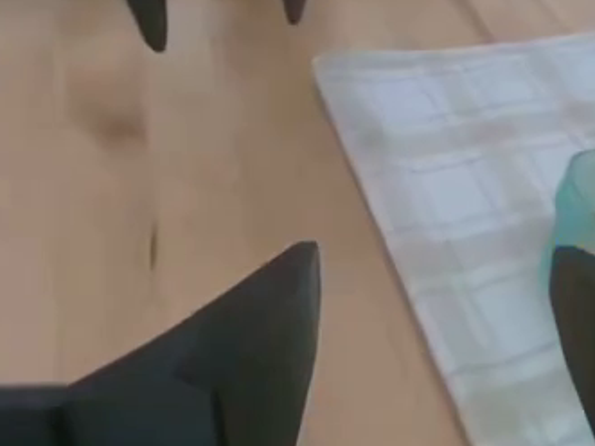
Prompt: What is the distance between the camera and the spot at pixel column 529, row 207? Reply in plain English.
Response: The range from the camera to the spot at pixel column 529, row 207 is 30.7 cm.

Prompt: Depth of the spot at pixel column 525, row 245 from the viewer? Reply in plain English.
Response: The depth of the spot at pixel column 525, row 245 is 29.2 cm.

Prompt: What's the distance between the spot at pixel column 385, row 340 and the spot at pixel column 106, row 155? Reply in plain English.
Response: The segment joining the spot at pixel column 385, row 340 and the spot at pixel column 106, row 155 has a length of 18.7 cm.

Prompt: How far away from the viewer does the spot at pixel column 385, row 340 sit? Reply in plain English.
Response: The spot at pixel column 385, row 340 is at a depth of 27.1 cm.

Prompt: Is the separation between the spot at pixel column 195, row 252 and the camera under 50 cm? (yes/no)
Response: Yes

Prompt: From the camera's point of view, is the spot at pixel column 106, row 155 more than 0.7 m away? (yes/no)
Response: No

